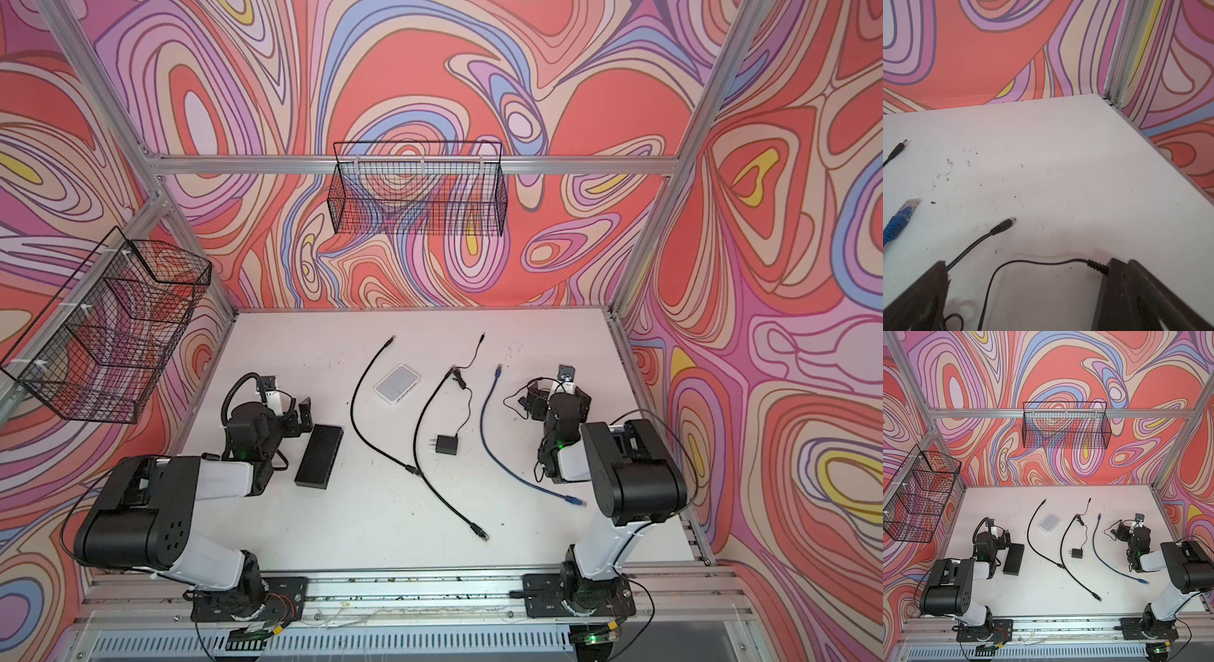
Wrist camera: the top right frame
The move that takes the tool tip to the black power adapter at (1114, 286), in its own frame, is 0.060m right, 0.046m down and 0.020m forward.
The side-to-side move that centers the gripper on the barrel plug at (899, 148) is 0.193m left.
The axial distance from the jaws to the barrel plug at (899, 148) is 0.195m.
